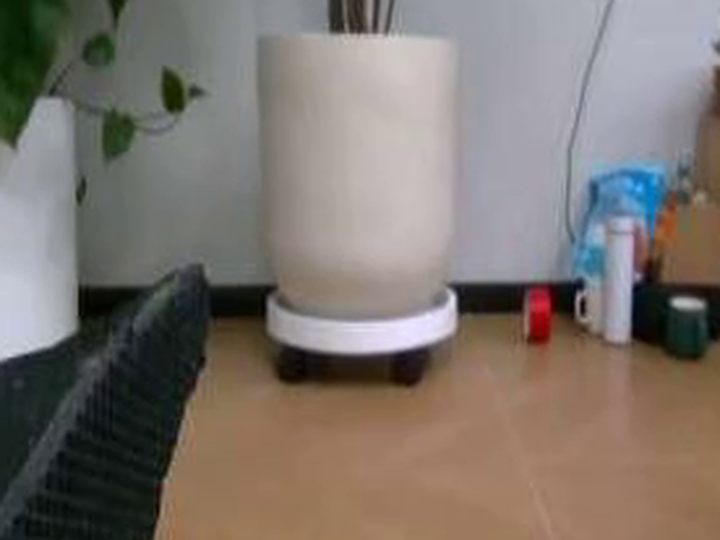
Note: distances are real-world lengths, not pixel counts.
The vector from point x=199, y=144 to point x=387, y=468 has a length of 1.01 m.
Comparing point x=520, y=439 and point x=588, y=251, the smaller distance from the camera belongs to point x=520, y=439.
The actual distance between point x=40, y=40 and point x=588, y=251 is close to 1.17 m.
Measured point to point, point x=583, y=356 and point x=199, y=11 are 1.08 m apart.
